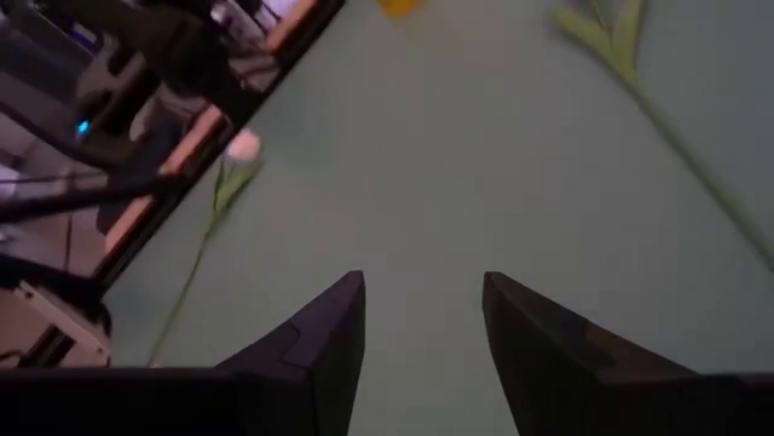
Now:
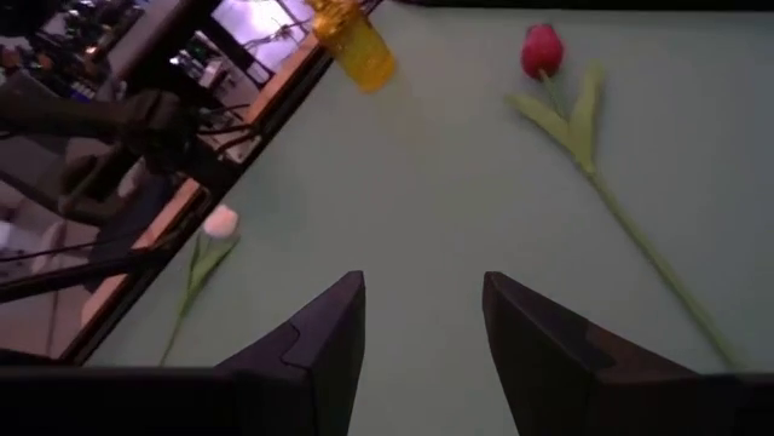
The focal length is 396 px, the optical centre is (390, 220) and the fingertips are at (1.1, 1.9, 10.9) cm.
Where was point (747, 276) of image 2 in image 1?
out of view
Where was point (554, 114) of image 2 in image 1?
[595, 25]
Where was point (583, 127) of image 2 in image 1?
[627, 36]
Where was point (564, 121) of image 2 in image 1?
[606, 33]
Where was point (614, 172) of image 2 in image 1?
[657, 79]
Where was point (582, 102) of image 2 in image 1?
[627, 8]
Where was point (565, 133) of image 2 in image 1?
[607, 46]
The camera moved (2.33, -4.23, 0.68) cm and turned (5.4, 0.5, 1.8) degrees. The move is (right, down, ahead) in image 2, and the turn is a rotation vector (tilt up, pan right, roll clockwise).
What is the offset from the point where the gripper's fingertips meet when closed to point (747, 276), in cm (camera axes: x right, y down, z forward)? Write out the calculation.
In image 1: out of view, so can't triangulate
Depth ≈ 20.3 cm
Right of the camera ≈ 18.6 cm
Down from the camera ≈ 2.9 cm
Offset = (right, down, depth) - fingertips = (18.6, 2.9, 20.3) - (1.1, 1.9, 10.9) = (17.5, 1.0, 9.4) cm
Between the fingers? no
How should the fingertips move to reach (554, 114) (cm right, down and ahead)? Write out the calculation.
In image 1: (595, 25)
Lens distortion: small
Without the rotation = (595, 25) rotated by (-5.4, -0.5, -1.8) degrees = (577, 64)
Disparity in y = 64 - 114 = -50 px
Pixels from centre = 64 - 220 = -156 px
Depth = (focal length × move down - pixels from centre × move ahead) / disparity = (396 × (-4.23) - (-156) × 0.68) / (-50) = (-1675.08 - (-106.08)) / (-50) = -1569 / (-50) = 31.4 cm
Right of the camera = (x - centre x) × depth / focal length = (554 - 390) × 31.4 / 396 = 13.0 cm
Down from the camera = (y - centre y) × depth / focal length = (114 - 220) × 31.4 / 396 = -8.4 cm
Offset = (right, down, depth) - fingertips = (13.0, -8.4, 31.4) - (1.1, 1.9, 10.9) = (11.9, -10.3, 20.5) cm
Between the fingers? no
